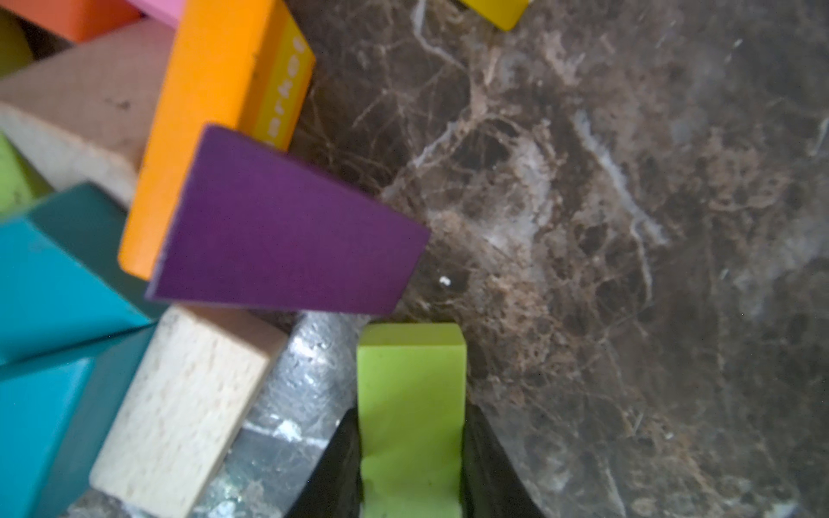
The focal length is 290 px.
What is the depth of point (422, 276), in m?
0.09
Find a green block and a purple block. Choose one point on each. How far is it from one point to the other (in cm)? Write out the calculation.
Green block: pixel (410, 381), depth ≈ 7.9 cm
Purple block: pixel (287, 238), depth ≈ 5.7 cm
Difference in the image plane ≈ 4.3 cm
Depth difference = 7.9 - 5.7 = 2.2 cm
Straight-line distance = √(difference in the image plane² + depth difference²) = √(4.3² + 2.2²) = 4.8 cm
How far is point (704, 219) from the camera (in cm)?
9.0
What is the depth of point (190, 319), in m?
0.08
